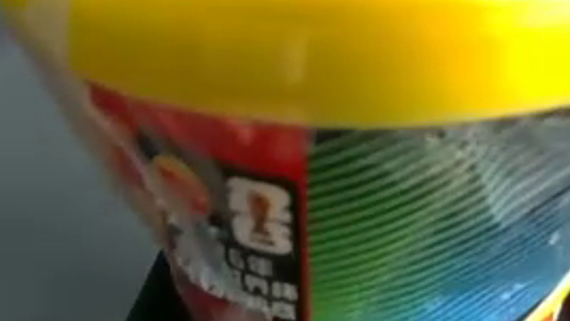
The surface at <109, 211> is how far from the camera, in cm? 28 centimeters.
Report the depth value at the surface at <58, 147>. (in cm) 29 centimeters.
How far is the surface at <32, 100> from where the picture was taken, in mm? 307 millimeters.
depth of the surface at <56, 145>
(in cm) 29 centimeters.
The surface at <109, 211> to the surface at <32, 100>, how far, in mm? 68 millimeters.
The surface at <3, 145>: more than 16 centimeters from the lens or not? Yes.
